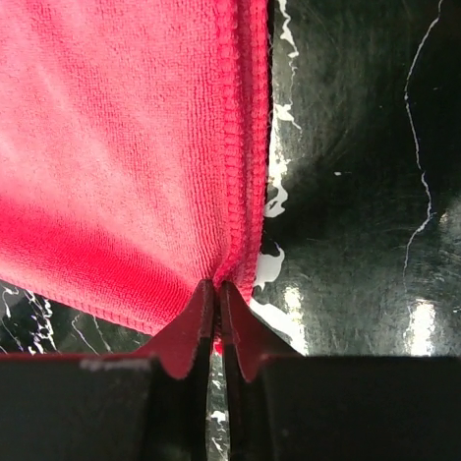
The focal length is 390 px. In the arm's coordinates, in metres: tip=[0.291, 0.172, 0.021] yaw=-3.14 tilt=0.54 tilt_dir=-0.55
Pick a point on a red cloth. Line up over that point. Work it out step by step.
Red cloth: at (86, 135)
Going straight down, the gripper lands at: (232, 270)
Gap right in the picture ~ -0.054 m
Gap up in the picture ~ 0.053 m
Picture right, in the arm's axes = (cos(yaw), sin(yaw)) = (cos(-3.14), sin(-3.14)) = (-1.000, -0.002)
Picture up, in the arm's axes = (-sin(yaw), cos(yaw)) = (0.002, -1.000)
Move = gap right * picture right + gap up * picture up = -0.054 * (-1.000, -0.002) + 0.053 * (0.002, -1.000) = (0.054, -0.053) m
Target = tip + move = (0.291, 0.172) + (0.054, -0.053) = (0.345, 0.119) m
Distance to move = sqrt(0.054**2 + (-0.053)**2) = 0.076 m
Lined up to begin with (within 0.02 m)? 0.076 >= 0.02, so no
